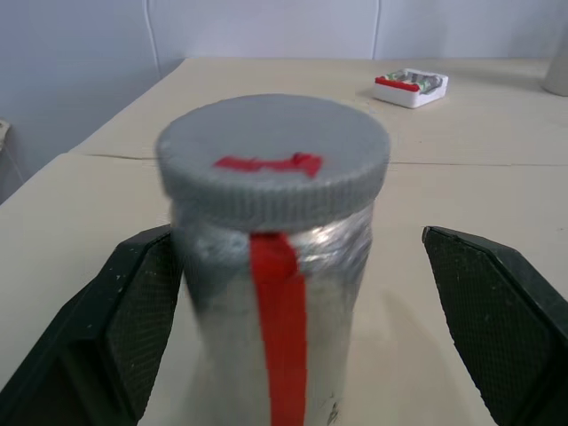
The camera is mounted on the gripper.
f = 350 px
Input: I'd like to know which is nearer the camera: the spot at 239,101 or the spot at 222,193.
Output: the spot at 222,193
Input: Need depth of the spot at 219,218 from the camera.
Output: 2.5 in
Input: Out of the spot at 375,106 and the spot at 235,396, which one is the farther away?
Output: the spot at 375,106
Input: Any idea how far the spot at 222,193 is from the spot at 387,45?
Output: 25.2 in
